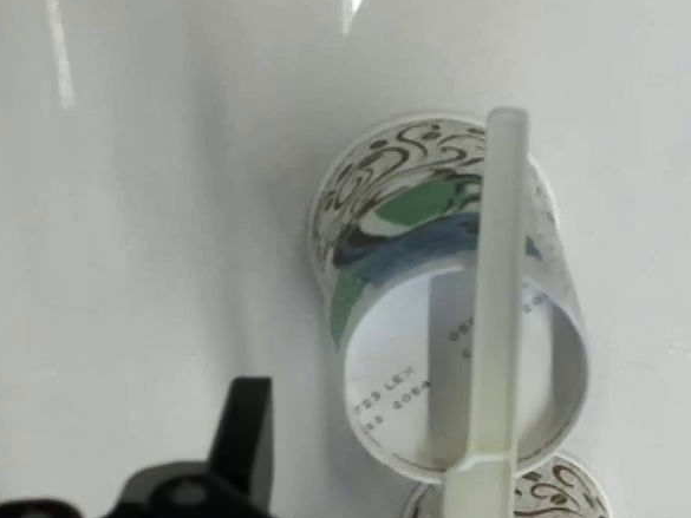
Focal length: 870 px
- How far is the slim pale utensil @ x=496, y=339 from where the picture was taken?
- around 0.197 m
- How far apart are the spot at pixel x=429, y=342 and the slim pale utensil @ x=496, y=339 in real space, point to point?
- around 0.019 m
- Check which of the upended printed cup @ x=415, y=257 and the spot at pixel x=390, y=485 is farther from the camera.
- the spot at pixel x=390, y=485
- is the spot at pixel x=15, y=270 more distant from the lens than the spot at pixel x=429, y=342
Write 1 for yes and 0 for no.
- 1
- Find the distance between the upended printed cup @ x=415, y=257 and the spot at pixel x=15, y=270.
- around 0.183 m
- How far from the camera would you say the spot at pixel x=408, y=430 is?
- around 0.221 m
- Which object has the greater depth, the spot at pixel x=1, y=457 or the spot at pixel x=399, y=259?
- the spot at pixel x=1, y=457
- Can you tell how far the spot at pixel x=566, y=151 is from the camera?
- around 0.305 m
